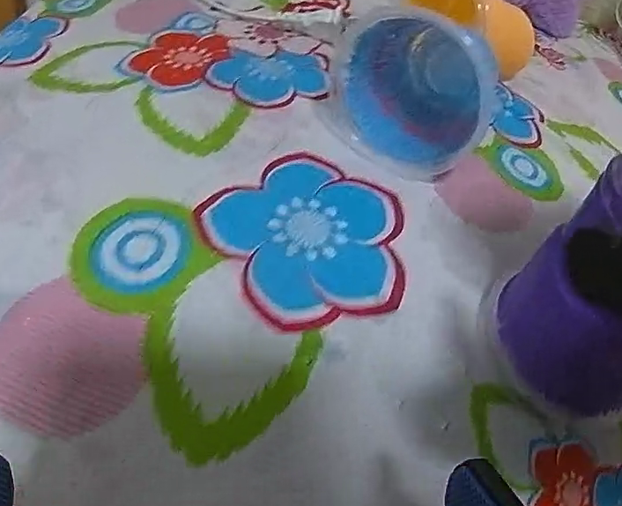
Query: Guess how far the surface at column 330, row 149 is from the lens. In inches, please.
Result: 10.2 inches
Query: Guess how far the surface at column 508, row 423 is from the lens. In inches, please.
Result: 6.9 inches
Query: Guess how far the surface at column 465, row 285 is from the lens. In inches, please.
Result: 8.4 inches
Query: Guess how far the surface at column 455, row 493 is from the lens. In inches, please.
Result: 4.3 inches
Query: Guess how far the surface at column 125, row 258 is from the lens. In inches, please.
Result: 7.6 inches
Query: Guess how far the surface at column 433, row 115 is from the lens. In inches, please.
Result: 10.3 inches
